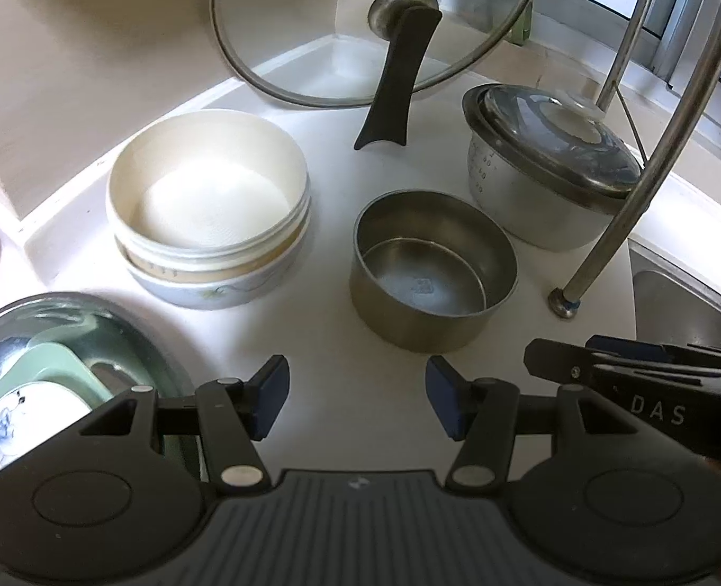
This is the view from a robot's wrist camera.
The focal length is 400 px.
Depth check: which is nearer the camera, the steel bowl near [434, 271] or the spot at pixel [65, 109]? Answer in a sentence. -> Of the steel bowl near [434, 271] and the spot at pixel [65, 109], the shallower in depth is the spot at pixel [65, 109].
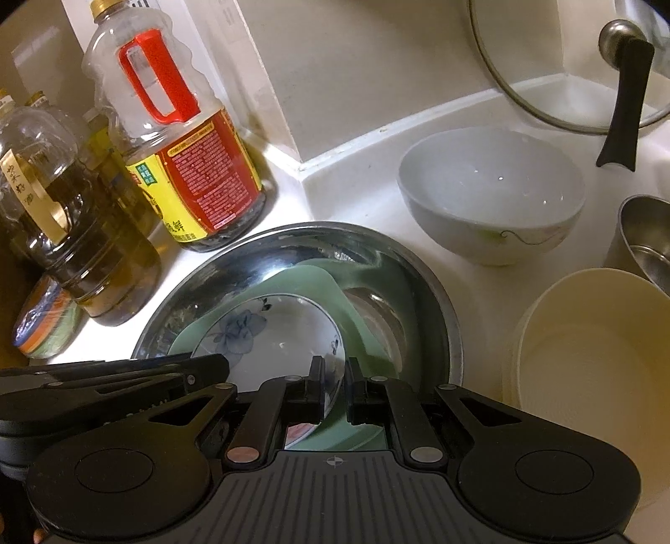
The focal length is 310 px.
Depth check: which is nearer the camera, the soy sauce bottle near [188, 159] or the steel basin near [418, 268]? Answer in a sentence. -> Of the soy sauce bottle near [188, 159] and the steel basin near [418, 268], the shallower in depth is the steel basin.
